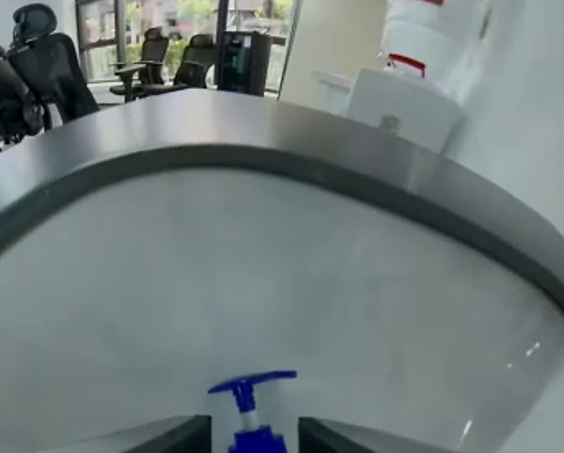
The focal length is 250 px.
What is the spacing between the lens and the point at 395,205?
12.5 cm

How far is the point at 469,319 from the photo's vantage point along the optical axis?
0.114 metres

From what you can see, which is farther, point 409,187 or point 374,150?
point 374,150

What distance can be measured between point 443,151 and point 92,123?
2.515ft

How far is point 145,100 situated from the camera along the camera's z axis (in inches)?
8.50

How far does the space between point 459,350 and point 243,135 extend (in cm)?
16.9

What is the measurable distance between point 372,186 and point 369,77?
2.076 ft

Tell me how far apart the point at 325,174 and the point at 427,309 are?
0.284 ft

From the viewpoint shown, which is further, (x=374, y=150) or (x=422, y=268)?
(x=374, y=150)

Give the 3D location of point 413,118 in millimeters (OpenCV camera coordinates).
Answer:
(344, -292, 629)

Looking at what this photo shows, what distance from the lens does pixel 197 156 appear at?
11.6 centimetres

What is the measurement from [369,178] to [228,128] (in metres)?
0.085

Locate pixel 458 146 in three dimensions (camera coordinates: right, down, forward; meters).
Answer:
(0.442, -0.219, 0.582)

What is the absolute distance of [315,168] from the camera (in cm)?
12.7

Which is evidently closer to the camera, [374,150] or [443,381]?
[443,381]

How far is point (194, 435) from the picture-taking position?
0.212 ft

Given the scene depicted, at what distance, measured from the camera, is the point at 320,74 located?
1069 millimetres

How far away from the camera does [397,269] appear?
121 mm

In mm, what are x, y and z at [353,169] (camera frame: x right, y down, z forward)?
(36, -29, 129)

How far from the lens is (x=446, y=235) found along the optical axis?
123mm

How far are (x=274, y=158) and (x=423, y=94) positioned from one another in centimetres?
66.7
